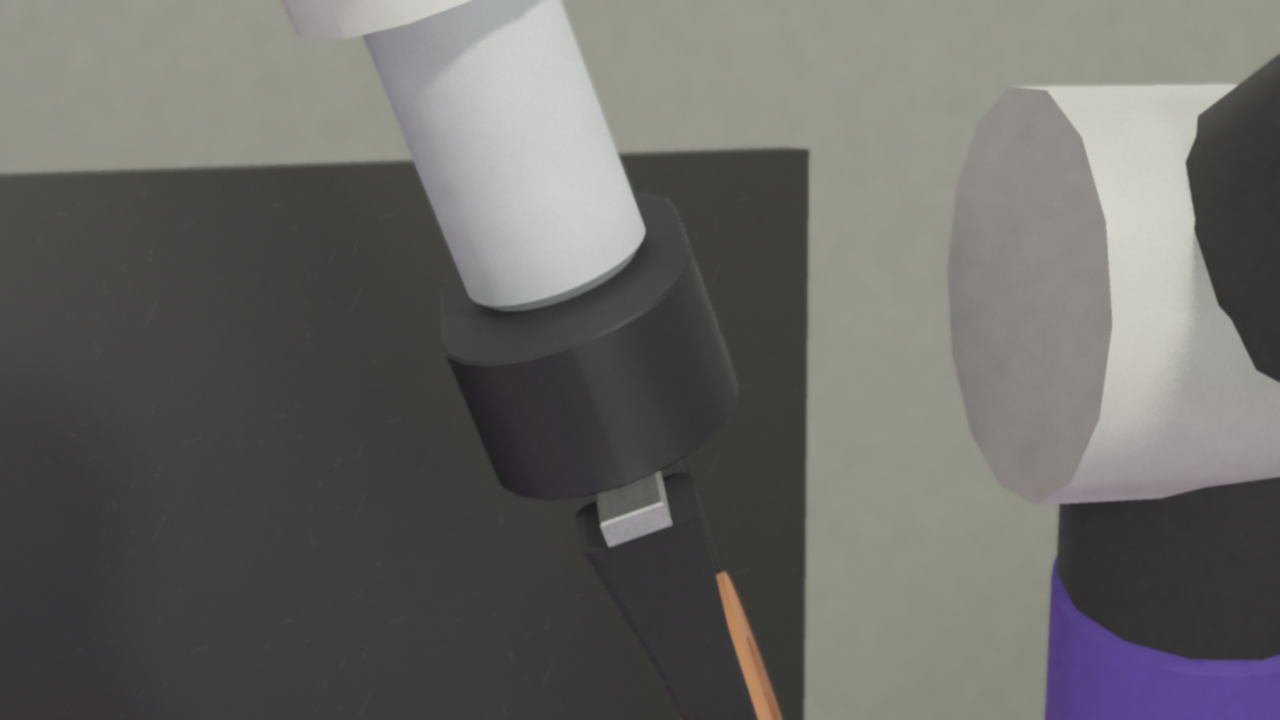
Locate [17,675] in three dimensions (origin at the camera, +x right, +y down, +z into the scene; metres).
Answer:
(-0.240, 0.122, 0.844)

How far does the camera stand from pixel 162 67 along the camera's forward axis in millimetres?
2990

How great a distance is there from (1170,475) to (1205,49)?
3305mm

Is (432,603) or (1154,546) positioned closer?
(1154,546)

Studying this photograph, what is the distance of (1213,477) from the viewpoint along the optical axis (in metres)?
0.424

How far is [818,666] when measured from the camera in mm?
3481

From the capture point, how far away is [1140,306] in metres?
0.396

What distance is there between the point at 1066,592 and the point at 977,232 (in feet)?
0.272

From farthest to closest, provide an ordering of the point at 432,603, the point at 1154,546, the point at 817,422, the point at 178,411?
the point at 817,422 > the point at 432,603 > the point at 178,411 > the point at 1154,546

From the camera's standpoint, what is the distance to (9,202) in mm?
819

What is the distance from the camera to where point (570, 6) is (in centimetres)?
318.4

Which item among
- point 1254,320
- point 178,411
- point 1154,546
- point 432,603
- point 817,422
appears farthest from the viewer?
point 817,422

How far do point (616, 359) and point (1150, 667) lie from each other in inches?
5.06

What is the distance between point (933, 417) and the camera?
3492 mm

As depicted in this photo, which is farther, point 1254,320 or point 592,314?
point 592,314

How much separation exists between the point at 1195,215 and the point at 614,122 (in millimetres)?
2854

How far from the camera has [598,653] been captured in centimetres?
97.0

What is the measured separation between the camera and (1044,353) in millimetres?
425

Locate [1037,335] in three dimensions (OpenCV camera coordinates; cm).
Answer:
(7.8, -0.5, 42.8)

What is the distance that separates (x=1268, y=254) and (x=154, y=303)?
55.5 centimetres

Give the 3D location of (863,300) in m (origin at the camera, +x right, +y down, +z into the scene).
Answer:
(0.349, -0.093, 3.419)

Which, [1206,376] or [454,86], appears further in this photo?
[454,86]

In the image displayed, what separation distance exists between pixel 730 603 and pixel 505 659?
1.462ft
